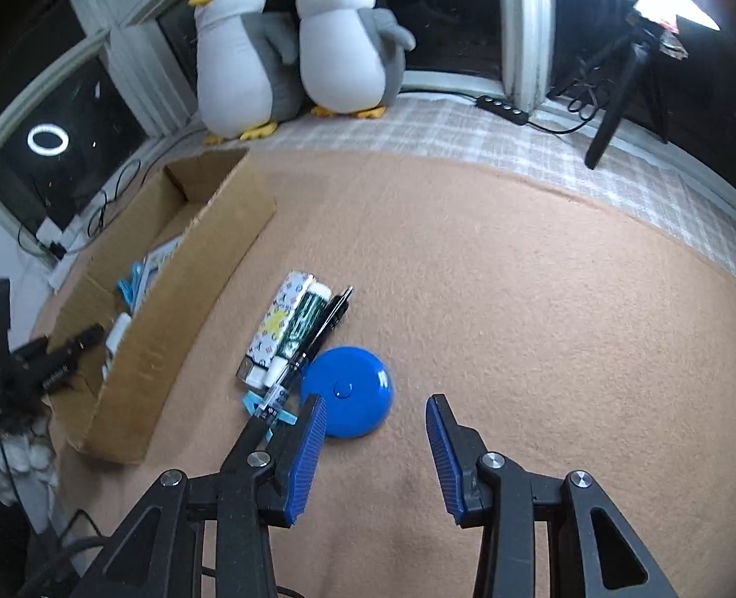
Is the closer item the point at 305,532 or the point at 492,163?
the point at 305,532

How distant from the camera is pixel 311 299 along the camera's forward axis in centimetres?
18.4

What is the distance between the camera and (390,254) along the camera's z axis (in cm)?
20.6

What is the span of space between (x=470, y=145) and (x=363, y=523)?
322 millimetres

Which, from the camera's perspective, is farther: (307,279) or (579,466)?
(307,279)

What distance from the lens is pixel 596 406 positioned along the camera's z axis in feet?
0.419

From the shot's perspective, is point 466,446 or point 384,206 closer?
point 466,446

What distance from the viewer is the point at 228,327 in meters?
0.203

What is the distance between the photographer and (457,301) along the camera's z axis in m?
0.178

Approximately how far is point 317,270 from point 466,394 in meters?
0.129

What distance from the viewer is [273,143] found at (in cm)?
34.1

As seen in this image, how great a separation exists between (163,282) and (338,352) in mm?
120

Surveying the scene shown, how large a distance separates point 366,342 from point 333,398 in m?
0.041

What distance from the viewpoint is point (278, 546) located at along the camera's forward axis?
123 millimetres

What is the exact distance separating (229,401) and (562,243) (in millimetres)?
256

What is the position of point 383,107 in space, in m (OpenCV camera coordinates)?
(0.017, -0.240, 0.324)

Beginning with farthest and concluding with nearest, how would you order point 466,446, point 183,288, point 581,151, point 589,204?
point 581,151 → point 589,204 → point 183,288 → point 466,446

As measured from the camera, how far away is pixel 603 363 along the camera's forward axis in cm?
13.8

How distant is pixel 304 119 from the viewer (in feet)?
1.188

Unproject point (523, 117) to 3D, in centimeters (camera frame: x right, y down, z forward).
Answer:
(17.6, -21.5, 27.0)

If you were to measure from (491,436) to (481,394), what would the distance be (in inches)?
0.94

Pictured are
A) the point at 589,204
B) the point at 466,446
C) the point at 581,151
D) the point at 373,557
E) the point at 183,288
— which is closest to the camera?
the point at 466,446

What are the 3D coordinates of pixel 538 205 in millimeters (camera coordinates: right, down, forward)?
(135, -77, 206)
